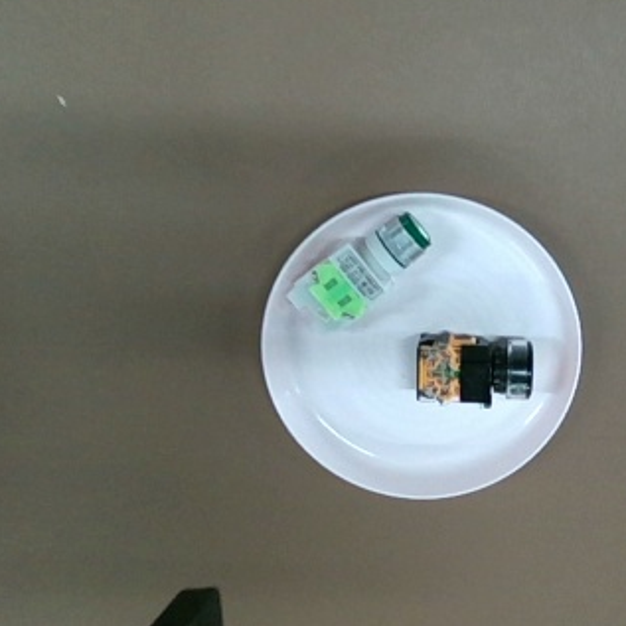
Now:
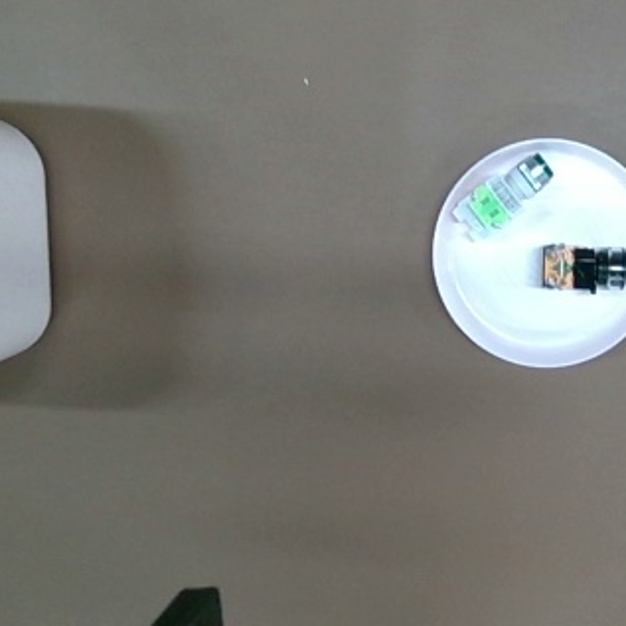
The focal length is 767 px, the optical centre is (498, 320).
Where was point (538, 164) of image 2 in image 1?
[405, 228]
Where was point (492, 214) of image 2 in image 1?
[342, 302]
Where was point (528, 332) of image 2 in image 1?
[401, 446]
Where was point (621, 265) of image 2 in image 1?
[525, 368]
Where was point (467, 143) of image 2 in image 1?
[306, 192]
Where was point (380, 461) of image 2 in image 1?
hidden
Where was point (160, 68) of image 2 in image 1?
out of view
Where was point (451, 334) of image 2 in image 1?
[296, 450]
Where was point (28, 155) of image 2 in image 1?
out of view
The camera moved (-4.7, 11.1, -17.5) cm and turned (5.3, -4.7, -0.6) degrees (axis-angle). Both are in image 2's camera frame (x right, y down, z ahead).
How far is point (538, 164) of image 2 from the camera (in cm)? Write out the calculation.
Same point in image 1: (405, 228)
Lens distortion: small
Without the rotation = (405, 228) rotated by (-5.3, 4.7, 0.6) degrees = (469, 299)
Disparity in y = 299 - 164 = 135 px
Pixels from centre = 299 - 320 = -21 px
Depth = (focal length · move down - pixels from centre · move ahead) / disparity = (767 · 11.1 - (-21) · (-17.5)) / 135 = (8513.7 - 367.5) / 135 = 8146.2 / 135 = 60.3 cm
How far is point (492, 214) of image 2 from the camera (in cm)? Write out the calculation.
Same point in image 1: (342, 302)
Lens distortion: small
Without the rotation = (342, 302) rotated by (-5.3, 4.7, 0.6) degrees = (406, 372)
Disparity in y = 372 - 214 = 158 px
Pixels from centre = 372 - 320 = 52 px
Depth = (focal length · move down - pixels from centre · move ahead) / disparity = (767 · 11.1 - 52 · (-17.5)) / 158 = (8513.7 - (-910)) / 158 = 9423.7 / 158 = 59.6 cm
